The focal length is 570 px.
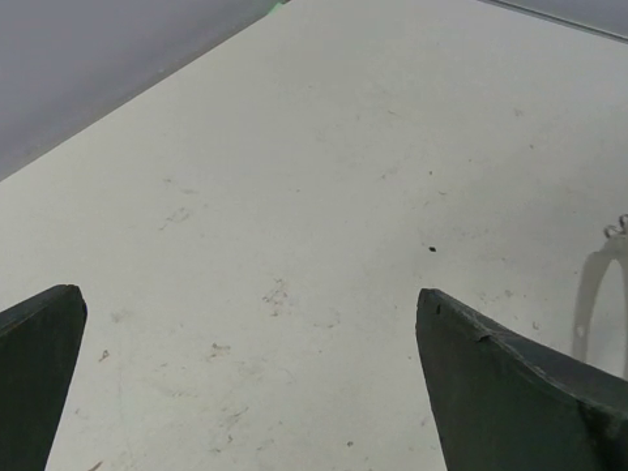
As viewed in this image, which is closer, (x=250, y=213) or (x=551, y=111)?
(x=250, y=213)

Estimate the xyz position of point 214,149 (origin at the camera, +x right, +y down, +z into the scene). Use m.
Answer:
(-0.111, -0.095, 0.619)

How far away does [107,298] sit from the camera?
19.53 inches

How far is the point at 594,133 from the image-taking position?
59.0 cm

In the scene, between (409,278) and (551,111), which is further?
(551,111)

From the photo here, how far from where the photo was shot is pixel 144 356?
454mm

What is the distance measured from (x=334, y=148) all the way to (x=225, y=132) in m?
0.129

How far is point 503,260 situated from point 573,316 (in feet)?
0.233

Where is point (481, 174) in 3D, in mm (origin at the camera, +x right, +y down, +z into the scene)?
(161, -60, 563)

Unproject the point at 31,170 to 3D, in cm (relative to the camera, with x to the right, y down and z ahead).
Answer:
(-32.3, -7.5, 61.9)

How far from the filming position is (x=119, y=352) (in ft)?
1.501

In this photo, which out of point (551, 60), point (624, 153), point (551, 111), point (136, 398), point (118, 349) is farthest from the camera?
point (551, 60)

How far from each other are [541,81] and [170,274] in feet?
1.512

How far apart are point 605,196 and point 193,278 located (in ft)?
1.251

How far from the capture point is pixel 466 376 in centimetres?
11.5

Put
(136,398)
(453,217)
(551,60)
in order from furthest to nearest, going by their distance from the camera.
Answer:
(551,60), (453,217), (136,398)

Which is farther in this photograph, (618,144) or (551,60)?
(551,60)

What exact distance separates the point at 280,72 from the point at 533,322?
1.404 feet

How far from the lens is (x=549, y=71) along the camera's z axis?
0.664m

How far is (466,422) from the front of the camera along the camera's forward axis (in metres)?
0.115

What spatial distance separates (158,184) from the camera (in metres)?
0.588

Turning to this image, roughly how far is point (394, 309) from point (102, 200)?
32.3 cm

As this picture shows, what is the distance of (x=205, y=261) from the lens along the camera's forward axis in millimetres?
516
